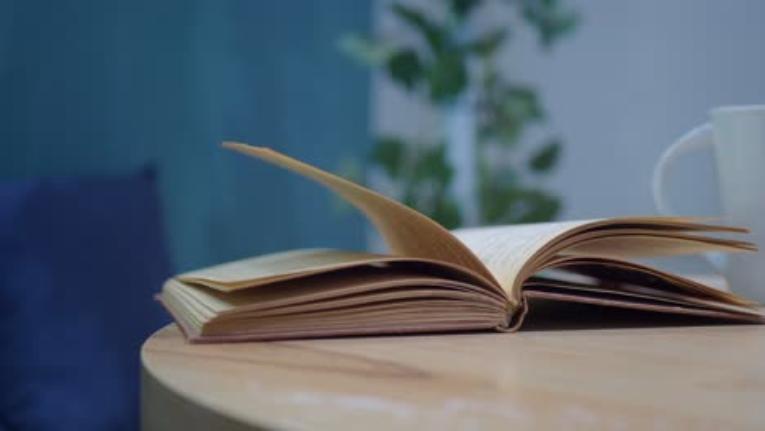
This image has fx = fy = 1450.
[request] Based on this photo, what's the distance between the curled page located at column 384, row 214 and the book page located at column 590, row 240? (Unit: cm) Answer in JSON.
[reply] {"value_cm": 9}
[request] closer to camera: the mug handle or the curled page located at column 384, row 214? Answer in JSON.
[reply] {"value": "curled page"}
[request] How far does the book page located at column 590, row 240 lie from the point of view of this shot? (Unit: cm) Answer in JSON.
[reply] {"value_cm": 63}
